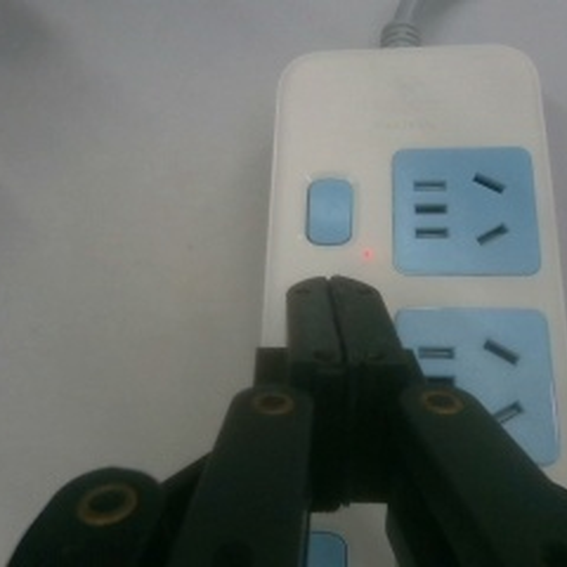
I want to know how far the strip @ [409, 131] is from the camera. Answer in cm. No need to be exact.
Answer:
I'd say 13 cm.
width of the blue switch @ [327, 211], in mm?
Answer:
Around 11 mm across.
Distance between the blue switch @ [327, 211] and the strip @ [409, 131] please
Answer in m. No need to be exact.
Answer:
About 0.03 m, straight-line.
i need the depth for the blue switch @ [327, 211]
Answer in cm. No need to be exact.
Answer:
The depth is 13 cm.
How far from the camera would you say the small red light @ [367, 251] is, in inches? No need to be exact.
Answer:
It's roughly 5 in from the lens.
